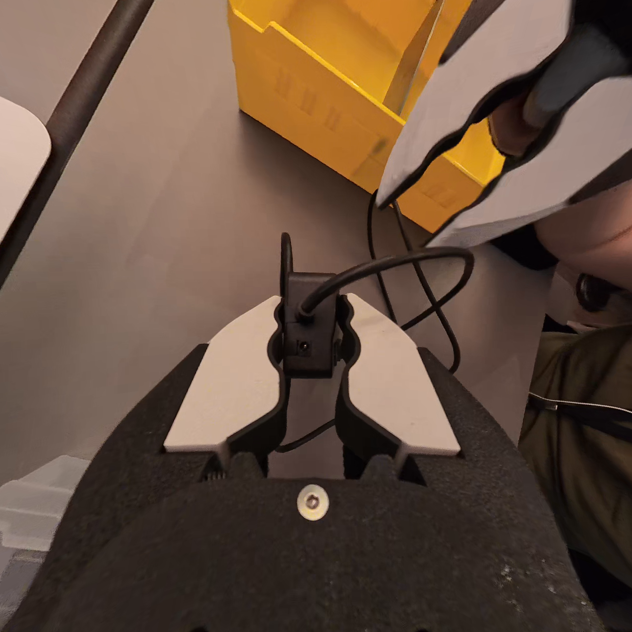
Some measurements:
- In this picture, how far from the camera is the spot at <124, 275>?
- about 23 centimetres
- For the log: distance between the spot at <527, 366> and the spot at <124, 275>?
- about 50 centimetres
- Depth reading at the spot at <434, 251>?
- about 11 centimetres
- What's the depth to the spot at <489, 257>?
- about 36 centimetres
- Of the spot at <423, 408> and the spot at <526, 436>, which lies nearer to the camera?
- the spot at <423, 408>
- From this vantage point, how far off is the spot at <140, 219>?
- about 23 centimetres
